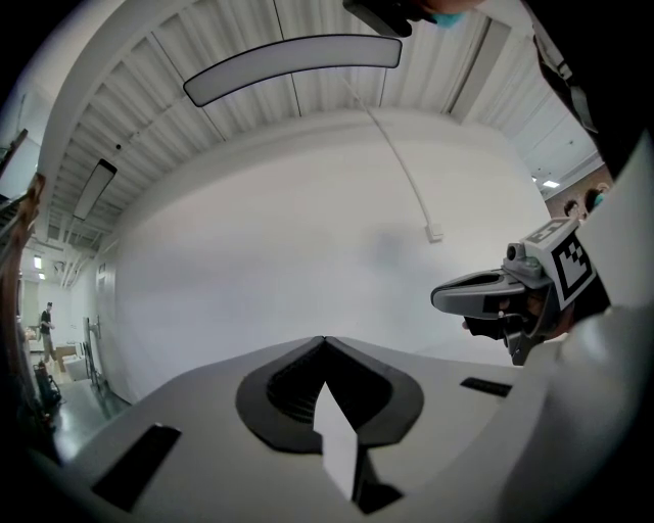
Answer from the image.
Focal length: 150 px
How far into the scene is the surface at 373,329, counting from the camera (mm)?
674 millimetres

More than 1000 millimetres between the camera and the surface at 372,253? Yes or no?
No

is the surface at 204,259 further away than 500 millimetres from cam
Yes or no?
Yes

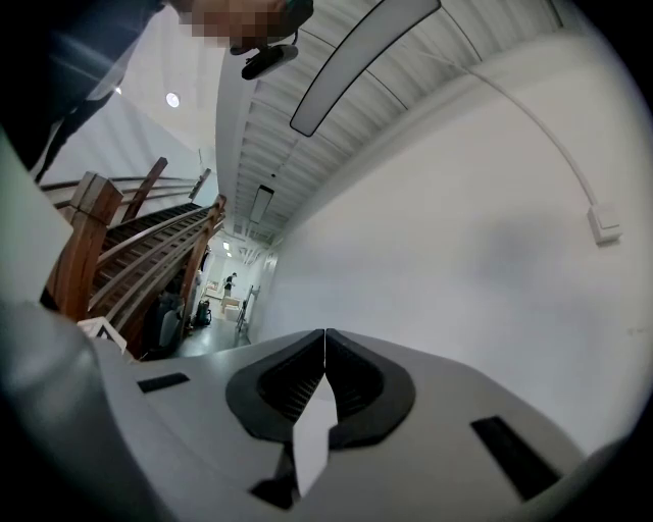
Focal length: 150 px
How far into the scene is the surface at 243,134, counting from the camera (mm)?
1261 millimetres

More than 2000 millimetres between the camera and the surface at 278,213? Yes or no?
Yes

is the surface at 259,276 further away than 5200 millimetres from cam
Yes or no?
No

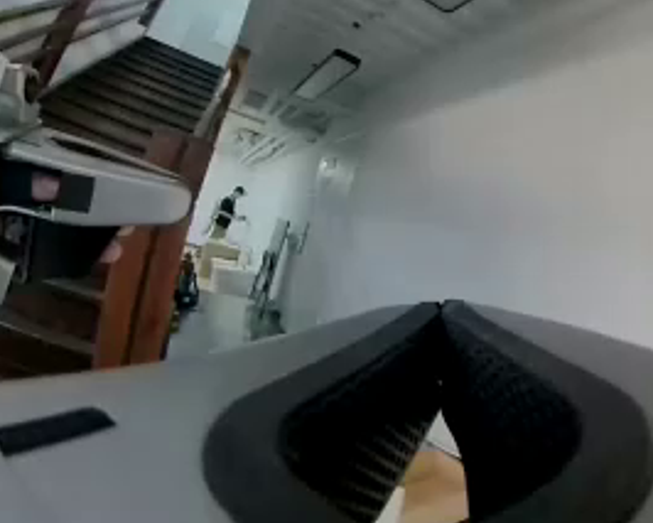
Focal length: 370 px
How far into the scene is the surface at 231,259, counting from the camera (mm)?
5841 millimetres

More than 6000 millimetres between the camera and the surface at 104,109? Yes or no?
No

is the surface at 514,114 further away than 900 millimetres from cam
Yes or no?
Yes

